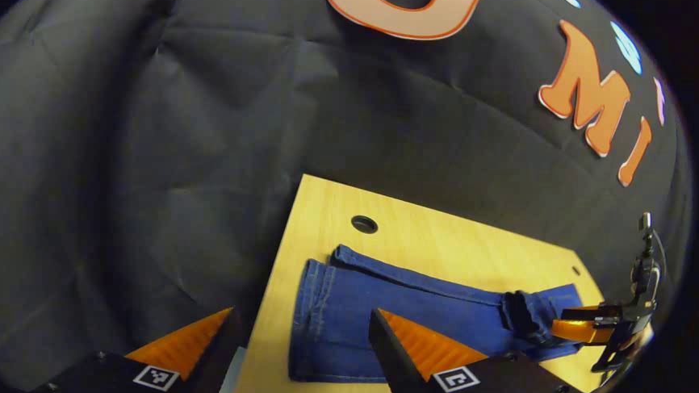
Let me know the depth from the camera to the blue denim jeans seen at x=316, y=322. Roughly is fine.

approx. 27 centimetres

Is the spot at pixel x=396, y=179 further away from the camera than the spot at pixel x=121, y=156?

yes

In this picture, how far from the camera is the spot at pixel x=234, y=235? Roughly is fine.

approx. 56 centimetres

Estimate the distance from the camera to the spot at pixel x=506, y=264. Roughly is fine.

approx. 55 centimetres

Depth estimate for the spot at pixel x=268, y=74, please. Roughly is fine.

approx. 40 centimetres

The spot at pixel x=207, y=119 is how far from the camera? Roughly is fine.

approx. 41 centimetres

